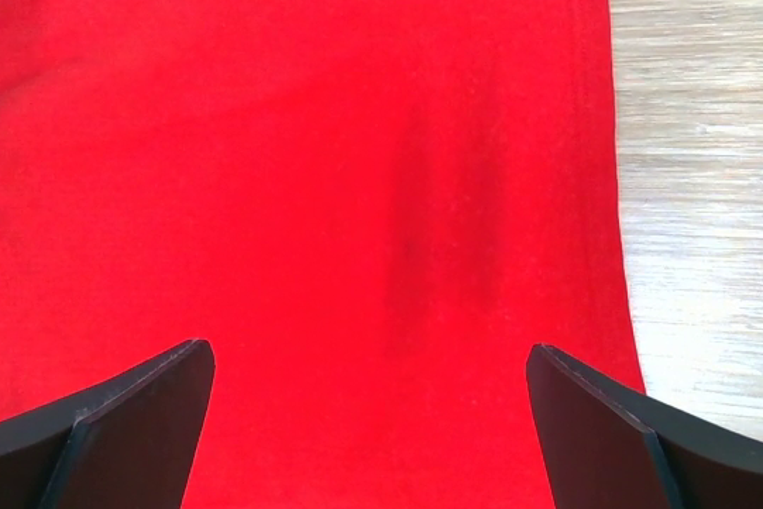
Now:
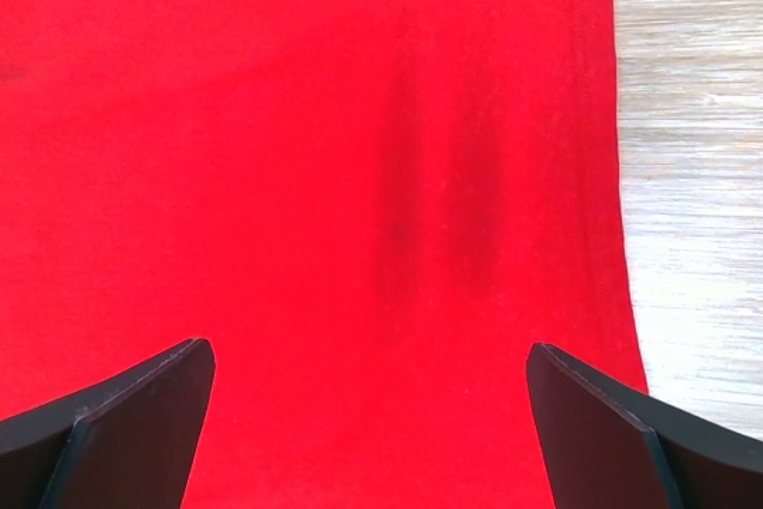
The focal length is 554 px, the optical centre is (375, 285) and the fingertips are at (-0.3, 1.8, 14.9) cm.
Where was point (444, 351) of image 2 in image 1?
[453, 363]
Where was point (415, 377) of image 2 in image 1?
[424, 387]
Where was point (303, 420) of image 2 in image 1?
[315, 429]
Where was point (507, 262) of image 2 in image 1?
[512, 279]
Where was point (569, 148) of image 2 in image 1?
[570, 173]
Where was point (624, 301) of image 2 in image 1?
[623, 316]
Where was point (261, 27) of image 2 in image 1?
[284, 60]
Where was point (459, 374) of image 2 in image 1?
[466, 385]
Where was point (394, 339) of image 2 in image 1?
[404, 351]
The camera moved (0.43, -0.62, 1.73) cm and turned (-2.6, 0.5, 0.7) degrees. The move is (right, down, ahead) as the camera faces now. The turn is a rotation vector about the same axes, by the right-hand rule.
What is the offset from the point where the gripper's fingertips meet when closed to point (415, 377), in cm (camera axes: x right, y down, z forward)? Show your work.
Match in image 1: (424, 387)
Lens distortion: small
Corrected for the turn = (424, 387) rotated by (2.6, -0.5, -0.7) degrees = (420, 361)
Parallax in y = 361 - 377 = -16 px
Pixels from centre = 361 - 285 = 76 px
Depth = (focal length * move down - pixels from centre * move ahead) / parallax = (554 * (-0.62) - 76 * 1.73) / (-16) = (-343.48 - 131.48) / (-16) = -474.96 / (-16) = 29.7 cm
Right of the camera = (x - centre x) * depth / focal length = (415 - 375) * 29.7 / 554 = 2.1 cm
Down from the camera = (y - centre y) * depth / focal length = (377 - 285) * 29.7 / 554 = 4.9 cm
Offset = (right, down, depth) - fingertips = (2.1, 4.9, 29.7) - (-0.3, 1.8, 14.9) = (2.4, 3.1, 14.8) cm
Between the fingers? no
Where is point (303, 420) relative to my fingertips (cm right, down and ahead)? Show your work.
Match in image 1: (315, 429)
Lens distortion: small
Corrected for the turn = (315, 429) rotated by (2.6, -0.5, -0.7) degrees = (312, 403)
Parallax in y = 403 - 420 = -17 px
Pixels from centre = 403 - 285 = 118 px
Depth = (focal length * move down - pixels from centre * move ahead) / parallax = (554 * (-0.62) - 118 * 1.73) / (-17) = (-343.48 - 204.14) / (-17) = -547.62 / (-17) = 32.2 cm
Right of the camera = (x - centre x) * depth / focal length = (303 - 375) * 32.2 / 554 = -4.2 cm
Down from the camera = (y - centre y) * depth / focal length = (420 - 285) * 32.2 / 554 = 7.8 cm
Offset = (right, down, depth) - fingertips = (-4.2, 7.8, 32.2) - (-0.3, 1.8, 14.9) = (-3.9, 6.0, 17.3) cm
Between the fingers? no
